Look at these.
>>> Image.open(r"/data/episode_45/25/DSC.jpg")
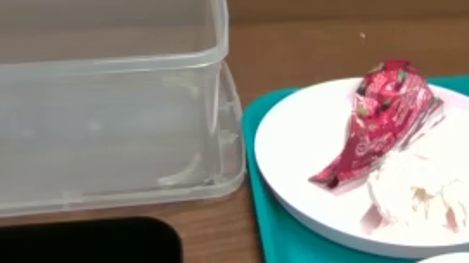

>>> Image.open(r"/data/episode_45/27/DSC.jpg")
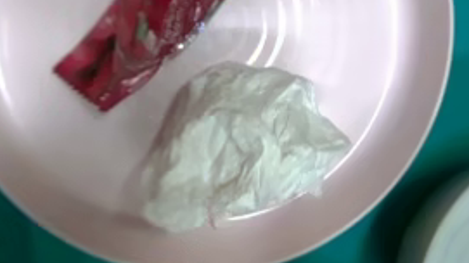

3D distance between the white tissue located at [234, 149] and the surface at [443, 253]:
10.1 centimetres.
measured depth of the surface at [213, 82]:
19.9 centimetres.
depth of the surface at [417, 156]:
23.0 centimetres.
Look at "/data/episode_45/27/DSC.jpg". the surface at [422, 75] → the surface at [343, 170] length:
4.8 centimetres.
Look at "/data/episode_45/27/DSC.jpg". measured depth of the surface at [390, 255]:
23.0 centimetres.
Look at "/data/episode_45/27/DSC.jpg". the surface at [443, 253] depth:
22.7 centimetres.
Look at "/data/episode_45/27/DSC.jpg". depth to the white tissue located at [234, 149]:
19.4 centimetres.
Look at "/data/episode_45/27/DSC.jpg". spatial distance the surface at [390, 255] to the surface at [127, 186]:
10.9 centimetres.
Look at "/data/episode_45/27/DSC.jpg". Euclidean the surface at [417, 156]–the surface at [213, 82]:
9.3 centimetres.
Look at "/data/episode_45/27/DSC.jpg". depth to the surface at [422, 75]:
21.3 centimetres.
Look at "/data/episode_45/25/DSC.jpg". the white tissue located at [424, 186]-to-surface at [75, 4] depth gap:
8.6 centimetres.
